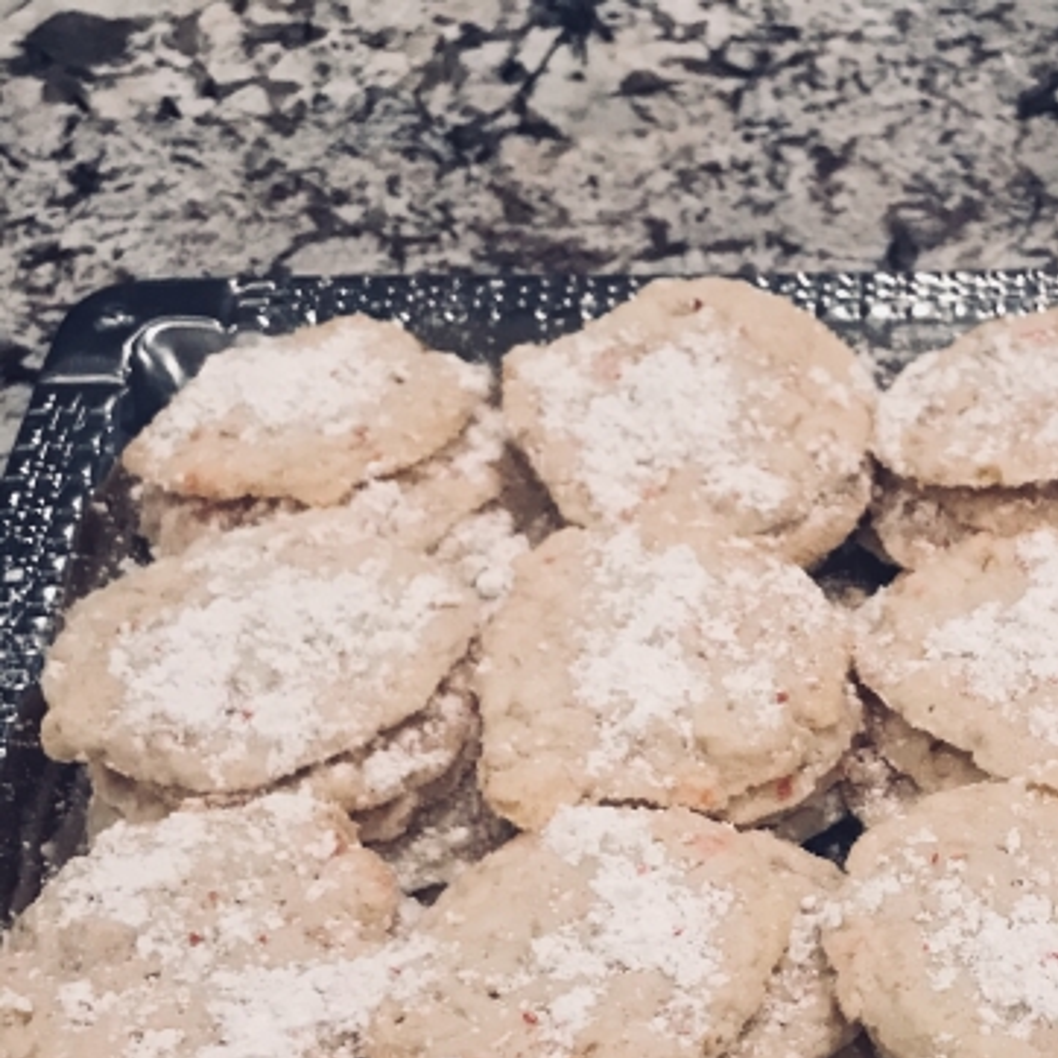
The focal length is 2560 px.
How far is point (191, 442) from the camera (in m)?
0.442
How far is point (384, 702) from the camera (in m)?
0.407
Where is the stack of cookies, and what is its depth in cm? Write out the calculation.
Position in the image: (632, 1018)
Endpoints: (398, 983), (860, 1053)
Apparent span = sqrt((860 - 398)^2 + (1053 - 983)^2) = 467 px
True span: about 6.8 cm
Distance from the camera = focal length * true span / apparent span = 2560 * 6.8 / 467 = 37.3 cm
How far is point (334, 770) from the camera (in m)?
0.403
